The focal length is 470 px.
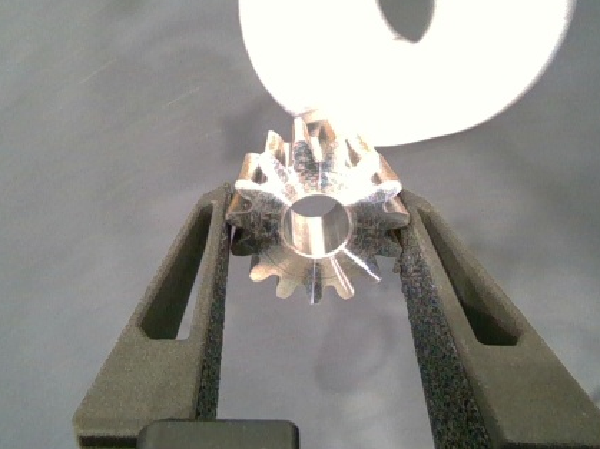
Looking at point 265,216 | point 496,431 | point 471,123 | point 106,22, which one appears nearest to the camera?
point 496,431

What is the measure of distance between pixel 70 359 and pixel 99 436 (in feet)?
0.726

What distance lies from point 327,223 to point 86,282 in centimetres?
17.9

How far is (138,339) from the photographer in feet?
0.243

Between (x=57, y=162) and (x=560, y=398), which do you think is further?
(x=57, y=162)

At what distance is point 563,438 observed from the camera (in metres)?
0.066

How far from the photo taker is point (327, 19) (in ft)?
0.724

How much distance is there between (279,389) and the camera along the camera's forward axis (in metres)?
0.272

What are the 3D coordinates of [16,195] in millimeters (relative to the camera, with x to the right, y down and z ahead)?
(-146, -15, 230)

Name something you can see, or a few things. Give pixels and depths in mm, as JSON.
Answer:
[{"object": "smaller gear", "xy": [312, 228], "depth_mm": 119}]

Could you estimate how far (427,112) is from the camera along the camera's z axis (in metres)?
0.236

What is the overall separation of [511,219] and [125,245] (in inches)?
8.27

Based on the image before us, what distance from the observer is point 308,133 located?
12.0 cm

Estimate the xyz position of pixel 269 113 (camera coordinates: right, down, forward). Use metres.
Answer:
(-0.016, -0.056, 0.234)

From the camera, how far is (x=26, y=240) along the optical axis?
0.236 m

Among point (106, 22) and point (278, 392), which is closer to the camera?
point (106, 22)

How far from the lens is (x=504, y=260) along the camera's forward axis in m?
0.267

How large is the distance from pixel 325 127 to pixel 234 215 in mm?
33
